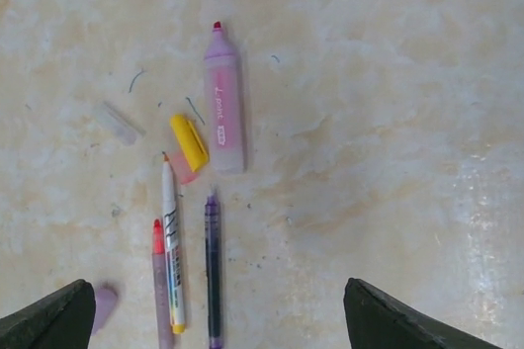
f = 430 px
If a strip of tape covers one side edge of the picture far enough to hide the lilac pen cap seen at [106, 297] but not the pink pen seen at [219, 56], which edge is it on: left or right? Left.
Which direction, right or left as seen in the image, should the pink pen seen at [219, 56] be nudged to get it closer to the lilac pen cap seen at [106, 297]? Left.
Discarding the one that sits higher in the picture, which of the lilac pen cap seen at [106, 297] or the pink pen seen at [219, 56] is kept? The lilac pen cap.
